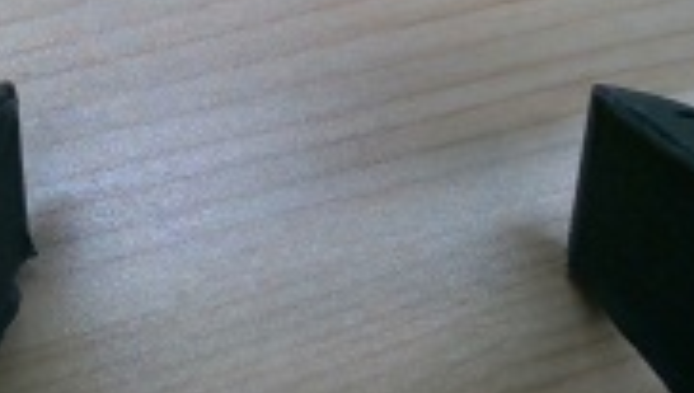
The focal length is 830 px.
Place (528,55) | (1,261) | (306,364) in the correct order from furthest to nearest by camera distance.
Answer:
(528,55)
(306,364)
(1,261)

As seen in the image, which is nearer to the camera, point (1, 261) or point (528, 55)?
point (1, 261)

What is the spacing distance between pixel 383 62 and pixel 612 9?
0.120 ft

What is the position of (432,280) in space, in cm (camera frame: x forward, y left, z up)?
(10.9, -1.0, -1.0)

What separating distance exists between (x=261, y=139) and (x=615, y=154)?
0.04 m

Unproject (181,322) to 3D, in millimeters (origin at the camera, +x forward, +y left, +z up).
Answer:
(102, 20, -15)

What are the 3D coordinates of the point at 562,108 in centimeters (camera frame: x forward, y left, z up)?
(12.1, -3.0, 1.3)

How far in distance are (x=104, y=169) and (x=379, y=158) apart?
0.121ft

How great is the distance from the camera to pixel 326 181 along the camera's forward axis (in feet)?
0.37

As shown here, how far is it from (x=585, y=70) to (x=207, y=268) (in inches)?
2.42

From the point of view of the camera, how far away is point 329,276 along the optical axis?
0.11 metres

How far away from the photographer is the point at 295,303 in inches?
4.13

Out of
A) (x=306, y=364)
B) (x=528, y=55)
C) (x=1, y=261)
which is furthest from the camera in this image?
(x=528, y=55)

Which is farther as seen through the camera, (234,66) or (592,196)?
(234,66)

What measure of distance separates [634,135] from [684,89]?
0.05 metres

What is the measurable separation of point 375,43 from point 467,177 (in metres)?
0.02

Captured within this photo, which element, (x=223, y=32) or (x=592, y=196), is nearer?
(x=592, y=196)

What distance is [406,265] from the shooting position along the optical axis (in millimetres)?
109

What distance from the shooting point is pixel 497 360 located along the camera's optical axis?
0.11 metres

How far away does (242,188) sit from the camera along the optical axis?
11.0 cm

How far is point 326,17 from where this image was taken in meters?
0.12

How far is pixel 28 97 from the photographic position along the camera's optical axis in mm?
110

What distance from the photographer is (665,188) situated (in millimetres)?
82
